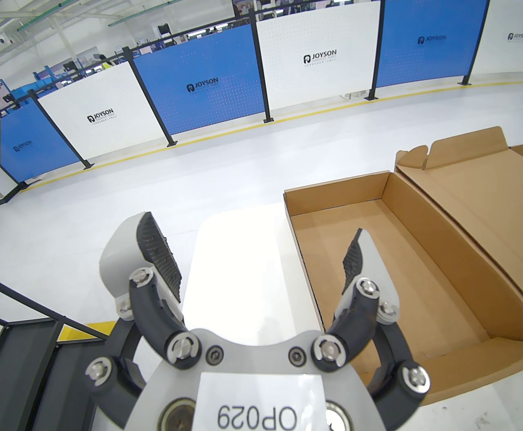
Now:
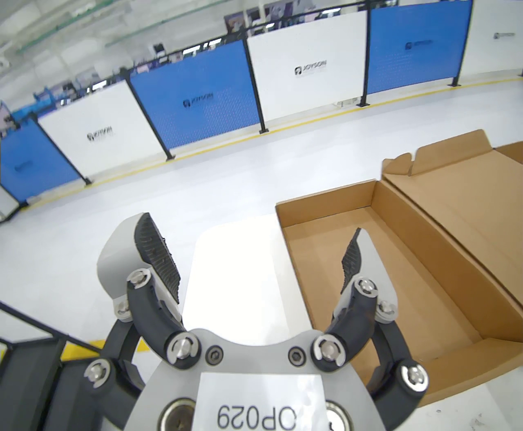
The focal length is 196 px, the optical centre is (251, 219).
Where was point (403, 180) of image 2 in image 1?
[416, 173]
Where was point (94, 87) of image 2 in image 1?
[96, 68]
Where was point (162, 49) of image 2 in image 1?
[167, 30]
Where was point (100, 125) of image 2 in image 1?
[101, 107]
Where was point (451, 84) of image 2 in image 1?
[461, 82]
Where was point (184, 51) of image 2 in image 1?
[190, 34]
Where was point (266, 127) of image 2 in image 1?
[271, 117]
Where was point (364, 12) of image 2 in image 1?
[378, 2]
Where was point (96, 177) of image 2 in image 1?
[96, 160]
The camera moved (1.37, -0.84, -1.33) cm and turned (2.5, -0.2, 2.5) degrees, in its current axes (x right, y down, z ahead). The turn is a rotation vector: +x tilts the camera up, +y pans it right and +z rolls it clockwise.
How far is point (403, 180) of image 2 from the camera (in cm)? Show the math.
Match in image 1: (416, 173)
Lens distortion: too large to triangulate
Estimated depth ≈ 36.9 cm
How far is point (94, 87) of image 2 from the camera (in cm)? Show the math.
Match in image 1: (96, 68)
Lens distortion: too large to triangulate
Estimated depth ≈ 234.9 cm
